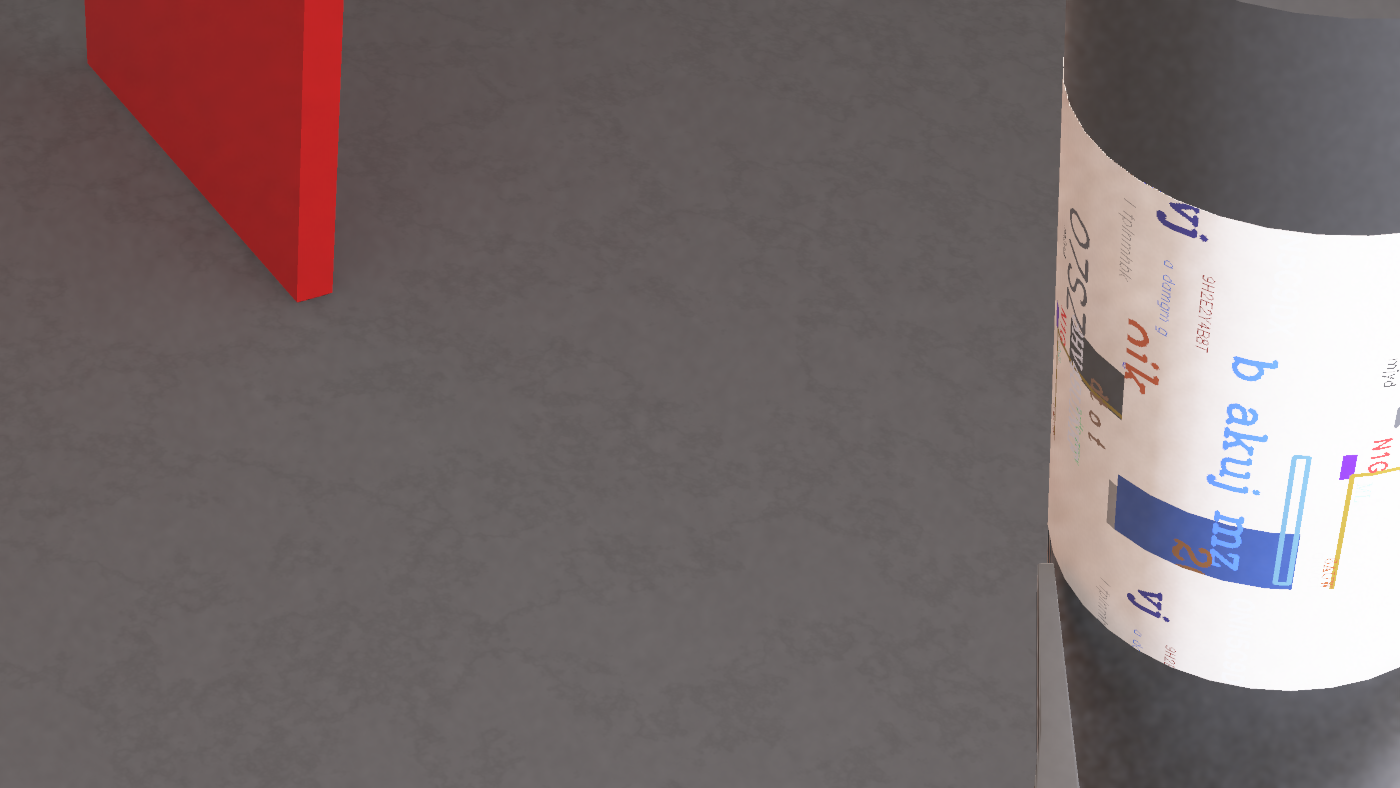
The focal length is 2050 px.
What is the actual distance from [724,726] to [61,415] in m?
0.643

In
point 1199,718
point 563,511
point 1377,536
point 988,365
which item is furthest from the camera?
point 988,365

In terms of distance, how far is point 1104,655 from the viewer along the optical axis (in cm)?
41.9

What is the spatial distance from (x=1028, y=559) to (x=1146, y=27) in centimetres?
151.7

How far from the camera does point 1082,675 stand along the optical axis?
0.432 metres

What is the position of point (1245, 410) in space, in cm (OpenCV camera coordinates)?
(9.3, 0.3, 34.9)

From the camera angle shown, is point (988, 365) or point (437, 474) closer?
point (437, 474)

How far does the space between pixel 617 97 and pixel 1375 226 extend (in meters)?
2.053

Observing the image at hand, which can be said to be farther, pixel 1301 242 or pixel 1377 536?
pixel 1377 536

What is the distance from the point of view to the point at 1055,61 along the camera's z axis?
256.0 centimetres

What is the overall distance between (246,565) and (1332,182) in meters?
1.433

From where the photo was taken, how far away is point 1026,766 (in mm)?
1603

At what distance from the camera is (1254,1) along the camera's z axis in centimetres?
29.6

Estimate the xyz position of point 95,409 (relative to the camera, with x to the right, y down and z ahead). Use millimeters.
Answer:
(-525, 13, 1782)

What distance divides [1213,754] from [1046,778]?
0.062 m

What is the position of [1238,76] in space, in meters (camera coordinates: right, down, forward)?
(0.080, -0.047, 0.305)

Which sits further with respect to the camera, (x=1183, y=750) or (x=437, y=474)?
(x=437, y=474)

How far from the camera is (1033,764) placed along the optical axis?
1606 mm

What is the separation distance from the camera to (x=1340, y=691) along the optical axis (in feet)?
1.307

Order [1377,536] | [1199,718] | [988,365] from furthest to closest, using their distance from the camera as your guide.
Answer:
[988,365] → [1199,718] → [1377,536]

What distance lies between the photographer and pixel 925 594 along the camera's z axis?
174.5 centimetres

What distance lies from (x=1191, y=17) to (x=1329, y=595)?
126mm

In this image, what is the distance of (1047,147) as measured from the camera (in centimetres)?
238.5
